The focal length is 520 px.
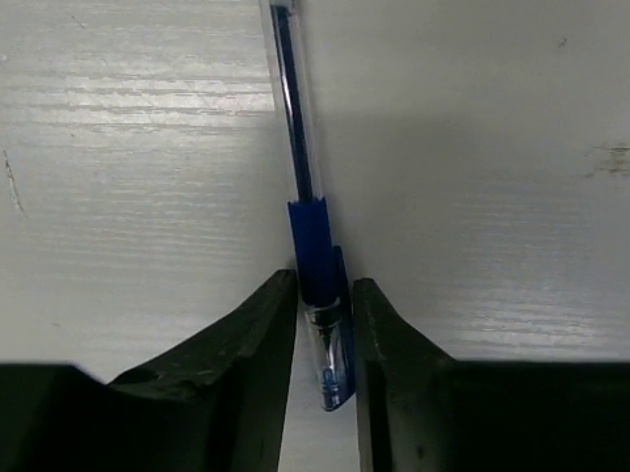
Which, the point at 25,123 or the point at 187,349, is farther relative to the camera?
the point at 25,123

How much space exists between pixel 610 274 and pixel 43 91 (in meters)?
0.167

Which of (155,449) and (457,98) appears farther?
(457,98)

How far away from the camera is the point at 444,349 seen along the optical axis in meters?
0.157

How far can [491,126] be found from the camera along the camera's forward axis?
13.6 cm

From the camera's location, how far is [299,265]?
144mm

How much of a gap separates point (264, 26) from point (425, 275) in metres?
0.082

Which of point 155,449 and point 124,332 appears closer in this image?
point 155,449

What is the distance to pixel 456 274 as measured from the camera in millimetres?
149

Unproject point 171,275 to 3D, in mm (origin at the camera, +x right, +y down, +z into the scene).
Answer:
(-42, 12, 153)

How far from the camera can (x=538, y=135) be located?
0.136 meters

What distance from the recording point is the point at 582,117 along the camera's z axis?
0.134 m

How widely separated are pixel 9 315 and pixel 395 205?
0.394 ft

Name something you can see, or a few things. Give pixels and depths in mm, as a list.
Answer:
- thin dark-blue pen [294, 105]: 137 mm

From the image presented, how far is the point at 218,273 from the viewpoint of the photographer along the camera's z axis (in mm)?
153

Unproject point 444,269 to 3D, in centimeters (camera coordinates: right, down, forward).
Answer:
(3.8, 1.0, 14.9)

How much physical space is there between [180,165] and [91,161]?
25 mm

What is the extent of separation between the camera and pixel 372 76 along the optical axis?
13.4 cm
